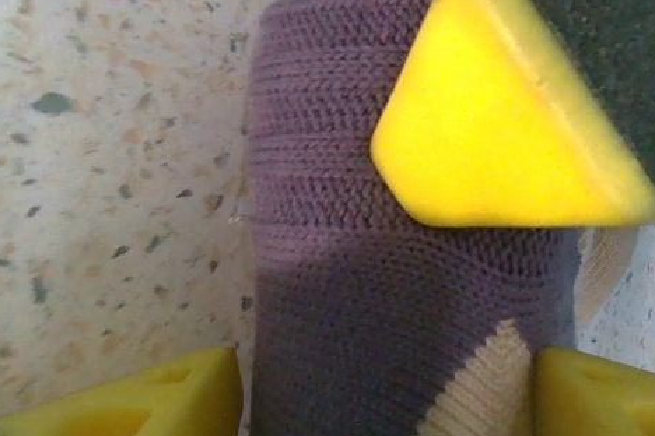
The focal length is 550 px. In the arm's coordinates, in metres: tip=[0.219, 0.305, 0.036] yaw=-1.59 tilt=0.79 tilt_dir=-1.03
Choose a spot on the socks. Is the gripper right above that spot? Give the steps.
Socks: pixel (346, 222)
Going straight down, the gripper lands at: (383, 375)
Error right in the picture ≈ -0.010 m
Error up in the picture ≈ 0.028 m
Picture right, in the arm's axes = (cos(yaw), sin(yaw)) = (cos(-1.59), sin(-1.59)) = (-0.019, -1.000)
Picture up, in the arm's axes = (-sin(yaw), cos(yaw)) = (1.000, -0.019)
Move = error right × picture right + error up × picture up = -0.010 × (-0.019, -1.000) + 0.028 × (1.000, -0.019) = (0.028, 0.009) m
New position = tip + move = (0.219, 0.305) + (0.028, 0.009) = (0.247, 0.314) m
Distance to move = √(0.028² + 0.009²) = 0.029 m
Lined up (within 0.02 m)? 0.029 ≥ 0.02, so no
